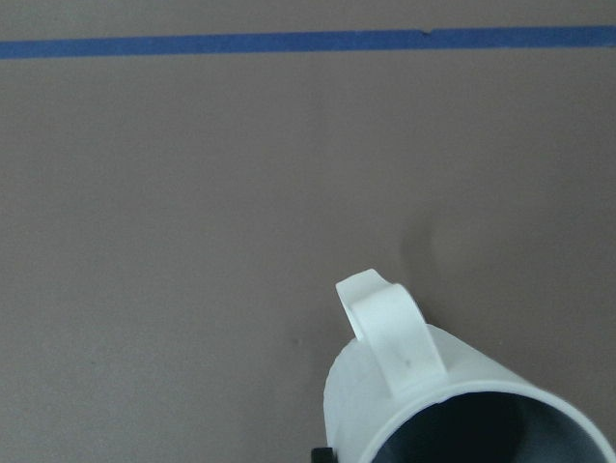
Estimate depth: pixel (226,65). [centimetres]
~23.8 centimeters
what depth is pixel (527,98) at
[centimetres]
~21.6 centimeters
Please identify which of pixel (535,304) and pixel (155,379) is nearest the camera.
pixel (535,304)
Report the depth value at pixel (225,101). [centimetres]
~24.0 centimeters
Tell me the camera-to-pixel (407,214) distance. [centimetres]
~22.9 centimeters
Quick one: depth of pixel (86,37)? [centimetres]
~25.0 centimeters
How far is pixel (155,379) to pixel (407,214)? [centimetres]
~17.1 centimeters
